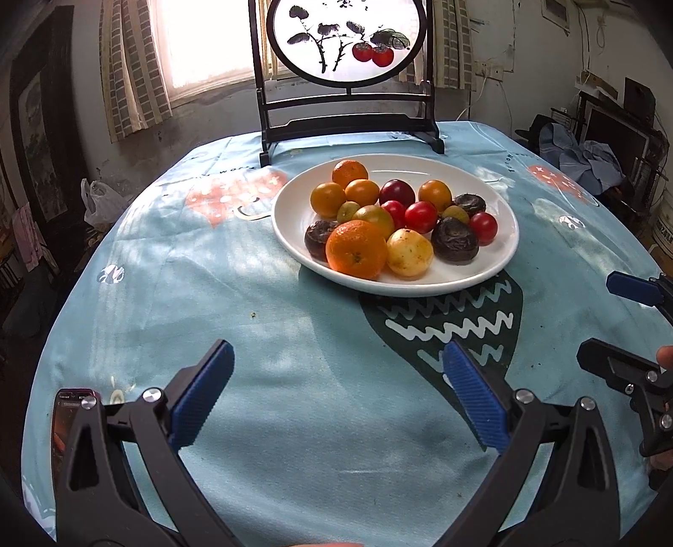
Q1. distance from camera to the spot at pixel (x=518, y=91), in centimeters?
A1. 86.1cm

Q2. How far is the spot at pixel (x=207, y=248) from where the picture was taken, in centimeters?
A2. 25.9cm

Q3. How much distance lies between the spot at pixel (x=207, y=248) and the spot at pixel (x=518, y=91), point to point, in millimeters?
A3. 1556mm

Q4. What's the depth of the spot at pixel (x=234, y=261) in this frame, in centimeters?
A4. 24.1cm

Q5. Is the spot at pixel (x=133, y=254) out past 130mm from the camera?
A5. yes

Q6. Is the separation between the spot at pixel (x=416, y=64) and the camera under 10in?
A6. no

